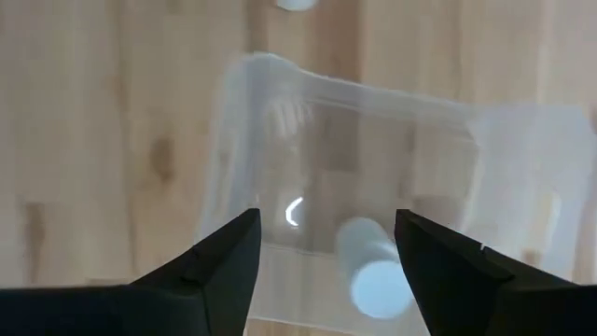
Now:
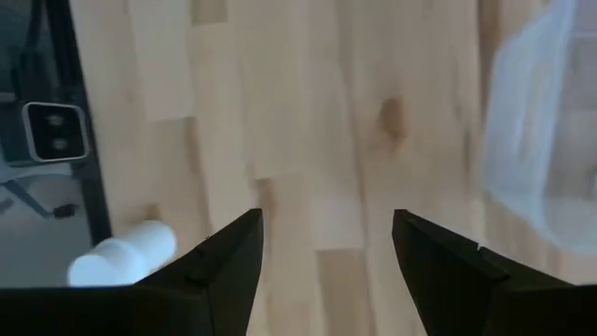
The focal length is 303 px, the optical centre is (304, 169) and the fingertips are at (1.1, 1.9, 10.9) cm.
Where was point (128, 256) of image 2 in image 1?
out of view
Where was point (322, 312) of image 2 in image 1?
out of view
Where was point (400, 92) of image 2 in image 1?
[171, 136]
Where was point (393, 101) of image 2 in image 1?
[164, 142]
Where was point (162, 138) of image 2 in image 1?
out of view
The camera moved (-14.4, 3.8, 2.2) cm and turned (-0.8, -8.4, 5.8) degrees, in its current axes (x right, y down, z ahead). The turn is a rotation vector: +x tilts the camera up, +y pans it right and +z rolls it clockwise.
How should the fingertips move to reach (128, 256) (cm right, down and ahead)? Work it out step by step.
Same point in image 1: out of view, so can't triangulate
Depth ≈ 21.4 cm
Right of the camera ≈ -12.6 cm
Down from the camera ≈ 6.2 cm
From the fingertips = (right, down, depth) - fingertips = (-12.6, 6.2, 21.4) - (1.1, 1.9, 10.9) = (-13.7, 4.3, 10.5) cm
Between the fingers? no
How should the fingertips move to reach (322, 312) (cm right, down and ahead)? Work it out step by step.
Same point in image 1: out of view, so can't triangulate
Depth ≈ 26.1 cm
Right of the camera = (x - centre x) · depth / focal length = (322 - 304) · 26.1 / 303 = 1.6 cm
Down from the camera = (y - centre y) · depth / focal length = (312 - 169) · 26.1 / 303 = 12.3 cm
From the fingertips = (right, down, depth) - fingertips = (1.6, 12.3, 26.1) - (1.1, 1.9, 10.9) = (0.5, 10.4, 15.2) cm
Between the fingers? no
